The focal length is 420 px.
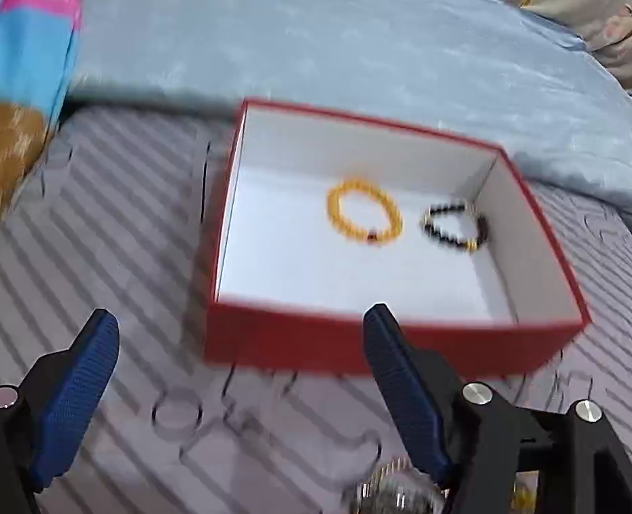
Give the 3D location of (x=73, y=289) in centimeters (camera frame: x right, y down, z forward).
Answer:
(-14.4, 2.3, 22.1)

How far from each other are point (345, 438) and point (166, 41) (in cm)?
41.0

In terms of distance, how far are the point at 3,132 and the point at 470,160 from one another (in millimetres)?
407

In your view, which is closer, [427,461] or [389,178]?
[427,461]

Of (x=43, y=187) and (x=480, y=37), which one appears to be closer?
(x=43, y=187)

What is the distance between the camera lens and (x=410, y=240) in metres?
0.321

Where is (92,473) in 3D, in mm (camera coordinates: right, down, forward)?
(-100, 110, 162)

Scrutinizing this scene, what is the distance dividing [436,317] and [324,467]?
0.419ft

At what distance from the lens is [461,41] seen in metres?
0.632

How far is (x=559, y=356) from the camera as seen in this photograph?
0.279 meters

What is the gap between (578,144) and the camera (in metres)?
0.475

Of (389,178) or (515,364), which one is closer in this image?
(515,364)

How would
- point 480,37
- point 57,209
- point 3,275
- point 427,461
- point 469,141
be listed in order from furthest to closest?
point 480,37 > point 469,141 > point 57,209 > point 3,275 > point 427,461

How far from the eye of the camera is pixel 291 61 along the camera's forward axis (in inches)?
16.12

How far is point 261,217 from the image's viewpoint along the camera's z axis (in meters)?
0.300

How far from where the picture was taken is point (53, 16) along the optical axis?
325mm

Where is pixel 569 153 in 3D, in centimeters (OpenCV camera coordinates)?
(31.7, -11.0, 43.6)

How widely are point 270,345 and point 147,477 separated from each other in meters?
0.090

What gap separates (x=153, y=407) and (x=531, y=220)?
0.283m

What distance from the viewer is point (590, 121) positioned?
0.569 metres

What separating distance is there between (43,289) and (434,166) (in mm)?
310

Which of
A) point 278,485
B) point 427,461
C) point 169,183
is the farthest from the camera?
point 169,183

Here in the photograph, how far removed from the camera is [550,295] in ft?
0.849
